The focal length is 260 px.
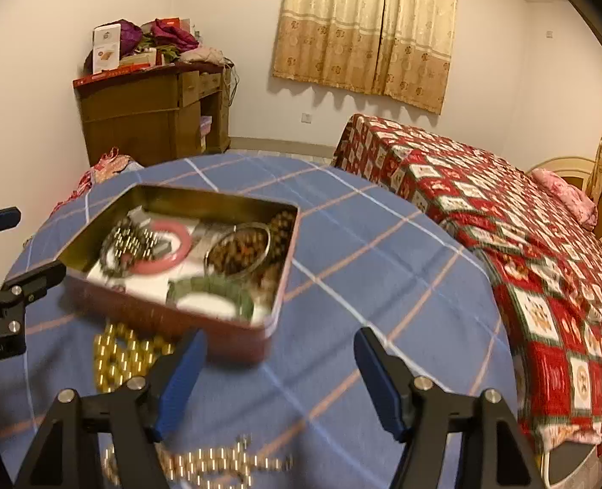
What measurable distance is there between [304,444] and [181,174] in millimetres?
390

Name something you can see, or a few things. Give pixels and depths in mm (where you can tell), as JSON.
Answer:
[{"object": "wooden cabinet", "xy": [149, 114], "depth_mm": 950}, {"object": "white box", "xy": [108, 50]}, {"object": "red patchwork quilt", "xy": [520, 238]}]

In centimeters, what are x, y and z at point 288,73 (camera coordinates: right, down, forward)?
(-7.0, -138.7, 179.3)

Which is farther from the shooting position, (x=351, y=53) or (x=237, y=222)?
(x=351, y=53)

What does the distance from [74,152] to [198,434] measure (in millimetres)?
1453

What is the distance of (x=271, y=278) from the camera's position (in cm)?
23.6

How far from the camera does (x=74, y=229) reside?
234 mm

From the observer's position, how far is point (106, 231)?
223 mm

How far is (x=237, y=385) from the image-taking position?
0.15m

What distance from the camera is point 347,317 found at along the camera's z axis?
21.6 centimetres

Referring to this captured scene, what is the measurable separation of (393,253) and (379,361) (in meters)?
0.22

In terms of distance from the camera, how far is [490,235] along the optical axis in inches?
15.26

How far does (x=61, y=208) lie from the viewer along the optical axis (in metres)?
0.26

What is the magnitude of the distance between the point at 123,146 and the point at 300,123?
1.54 meters

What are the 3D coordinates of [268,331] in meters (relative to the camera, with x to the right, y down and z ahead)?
(-0.019, 0.052, 0.151)

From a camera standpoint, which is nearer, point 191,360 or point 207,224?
point 191,360

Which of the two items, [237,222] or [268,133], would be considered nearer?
[237,222]

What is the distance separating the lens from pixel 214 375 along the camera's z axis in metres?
0.16
